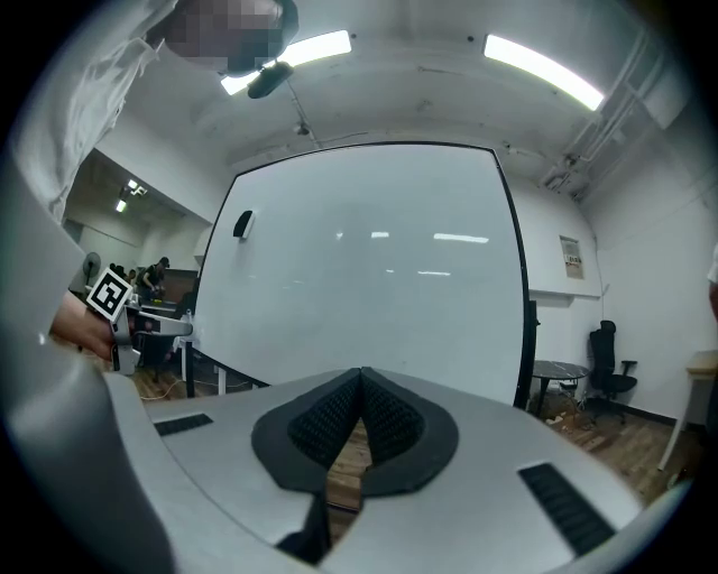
Point (496,334) or point (277,381): which one is farther away from the camera?
point (277,381)
Say the depth of point (295,164).
around 615 mm
Could you work out the distance between point (496,334) and point (342,318)?
around 408 mm
I need to know if point (381,188) is closer than 900 mm to the camera.
yes
Quick one: depth of point (245,281)?
around 529 mm
Is point (342,318) less than 200 mm from the camera?
no
